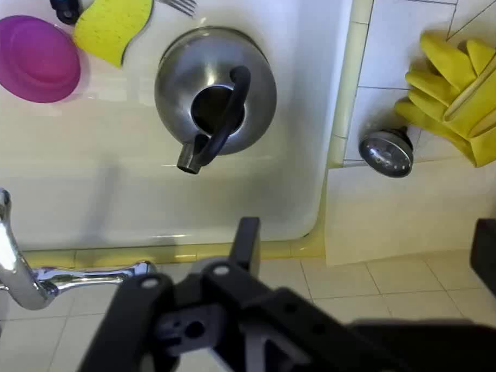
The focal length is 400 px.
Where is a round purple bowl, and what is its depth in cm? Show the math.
Location: (32, 60)
Edges: (14, 94), (50, 23)
Span in pixels = sqrt((50 - 14)**2 + (94 - 23)**2) = 80 px
Real span ~ 12.1 cm
Distance = focal length * real span / span in pixels = 400 * 12.1 / 80 = 60.5 cm
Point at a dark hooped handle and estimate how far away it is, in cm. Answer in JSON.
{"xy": [230, 114], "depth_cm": 47.0}
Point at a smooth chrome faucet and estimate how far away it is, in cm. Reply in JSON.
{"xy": [0, 254], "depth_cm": 34.7}
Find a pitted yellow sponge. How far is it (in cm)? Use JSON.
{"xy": [111, 28], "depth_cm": 57.7}
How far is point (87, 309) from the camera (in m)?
0.543
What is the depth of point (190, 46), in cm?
56.9
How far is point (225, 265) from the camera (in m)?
0.117
